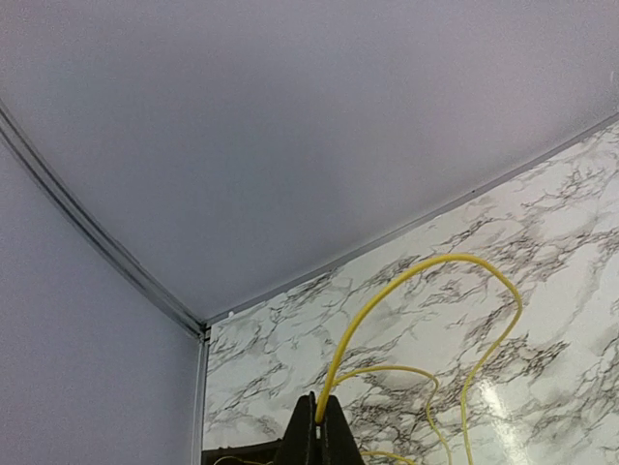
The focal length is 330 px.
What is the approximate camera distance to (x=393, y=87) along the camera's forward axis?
1.487 feet

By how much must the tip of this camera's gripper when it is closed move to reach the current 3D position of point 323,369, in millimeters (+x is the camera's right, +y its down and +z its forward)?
(11, 138, 362)

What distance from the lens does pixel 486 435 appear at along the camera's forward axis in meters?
0.282

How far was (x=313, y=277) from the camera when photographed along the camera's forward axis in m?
0.610

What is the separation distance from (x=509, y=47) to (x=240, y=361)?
71.7cm

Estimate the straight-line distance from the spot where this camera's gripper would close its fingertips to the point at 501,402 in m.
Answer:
0.324

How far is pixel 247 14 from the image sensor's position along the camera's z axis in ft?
1.214

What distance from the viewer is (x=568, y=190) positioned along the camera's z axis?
44.3 cm

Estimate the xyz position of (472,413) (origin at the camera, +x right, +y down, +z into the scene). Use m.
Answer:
(0.180, 0.199, 0.309)

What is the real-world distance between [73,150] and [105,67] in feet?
0.513

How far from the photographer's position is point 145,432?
42.5cm

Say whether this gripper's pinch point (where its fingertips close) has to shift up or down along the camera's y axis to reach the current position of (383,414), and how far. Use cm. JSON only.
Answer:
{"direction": "down", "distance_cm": 16.5}

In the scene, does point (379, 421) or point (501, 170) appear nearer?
point (379, 421)

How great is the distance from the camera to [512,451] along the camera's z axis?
0.253m

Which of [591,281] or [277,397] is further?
[277,397]

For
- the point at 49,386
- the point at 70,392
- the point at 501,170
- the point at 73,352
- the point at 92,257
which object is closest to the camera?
the point at 49,386

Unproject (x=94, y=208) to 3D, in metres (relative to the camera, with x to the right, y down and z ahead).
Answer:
(-0.405, -0.055, 0.503)

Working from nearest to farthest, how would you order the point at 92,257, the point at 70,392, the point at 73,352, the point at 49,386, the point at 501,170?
1. the point at 49,386
2. the point at 70,392
3. the point at 73,352
4. the point at 92,257
5. the point at 501,170

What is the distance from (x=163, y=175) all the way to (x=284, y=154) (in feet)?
0.666

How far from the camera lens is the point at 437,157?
0.529 metres

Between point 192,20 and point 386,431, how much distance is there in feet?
1.949

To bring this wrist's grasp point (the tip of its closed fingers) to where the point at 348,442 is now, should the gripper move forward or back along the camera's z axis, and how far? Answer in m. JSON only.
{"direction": "back", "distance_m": 0.028}

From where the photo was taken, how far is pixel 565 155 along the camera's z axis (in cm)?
49.6

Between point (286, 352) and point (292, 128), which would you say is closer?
point (292, 128)

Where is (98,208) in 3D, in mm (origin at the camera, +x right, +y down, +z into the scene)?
(-396, -55, 504)

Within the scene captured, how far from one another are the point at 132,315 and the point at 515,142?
799 millimetres

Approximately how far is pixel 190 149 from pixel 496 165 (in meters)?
0.546
